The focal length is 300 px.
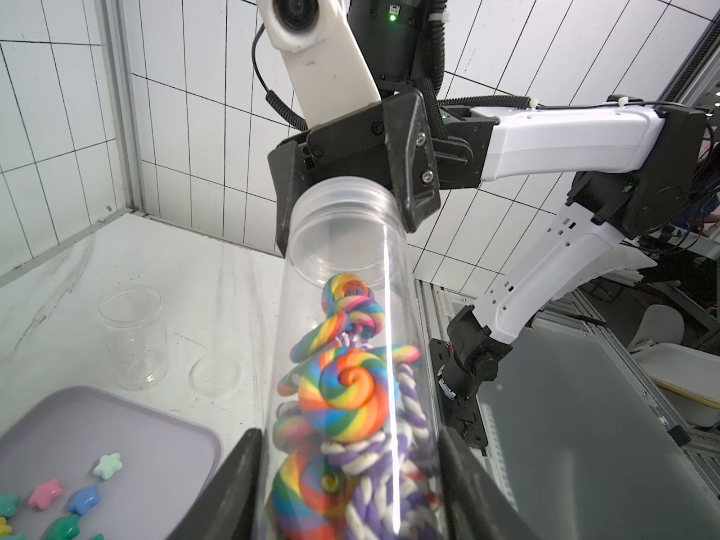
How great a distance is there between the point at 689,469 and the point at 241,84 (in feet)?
3.562

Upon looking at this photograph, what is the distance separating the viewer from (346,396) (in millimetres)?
74

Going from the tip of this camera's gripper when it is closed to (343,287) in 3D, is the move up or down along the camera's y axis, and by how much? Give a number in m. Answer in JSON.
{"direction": "up", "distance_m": 0.046}

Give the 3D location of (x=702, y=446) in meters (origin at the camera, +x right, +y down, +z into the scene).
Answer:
(0.681, 0.330, 0.634)

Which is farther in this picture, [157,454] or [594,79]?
[594,79]

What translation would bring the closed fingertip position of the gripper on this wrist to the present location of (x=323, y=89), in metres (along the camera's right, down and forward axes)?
(-0.017, -0.149, 0.081)

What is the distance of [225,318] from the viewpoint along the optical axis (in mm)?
523

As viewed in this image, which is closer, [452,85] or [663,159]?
[663,159]

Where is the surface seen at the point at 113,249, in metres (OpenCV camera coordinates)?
(-0.476, -0.038, 0.563)

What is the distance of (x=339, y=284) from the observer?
95mm

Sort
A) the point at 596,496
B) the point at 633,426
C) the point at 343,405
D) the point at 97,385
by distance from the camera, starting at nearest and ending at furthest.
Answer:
the point at 343,405, the point at 97,385, the point at 596,496, the point at 633,426

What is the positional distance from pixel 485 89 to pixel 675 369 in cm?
89.4

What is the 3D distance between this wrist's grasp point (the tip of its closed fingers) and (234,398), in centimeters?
38.4

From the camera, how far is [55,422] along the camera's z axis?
328 mm

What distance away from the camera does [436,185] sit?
0.167m

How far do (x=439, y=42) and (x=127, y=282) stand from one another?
1.886 feet

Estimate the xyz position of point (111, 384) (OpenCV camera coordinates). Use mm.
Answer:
(-326, 140, 381)

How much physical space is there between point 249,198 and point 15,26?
413 mm

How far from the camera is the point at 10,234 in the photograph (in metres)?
0.459

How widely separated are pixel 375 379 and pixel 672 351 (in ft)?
4.006

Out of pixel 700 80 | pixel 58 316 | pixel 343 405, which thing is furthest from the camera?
pixel 700 80

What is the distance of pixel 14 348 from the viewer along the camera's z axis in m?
0.375

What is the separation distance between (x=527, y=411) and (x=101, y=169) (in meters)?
0.944

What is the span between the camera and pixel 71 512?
27.6 cm

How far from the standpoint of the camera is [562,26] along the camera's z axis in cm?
54.8

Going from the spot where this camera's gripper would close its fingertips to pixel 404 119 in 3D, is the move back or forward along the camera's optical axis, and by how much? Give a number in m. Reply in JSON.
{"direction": "forward", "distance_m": 0.058}
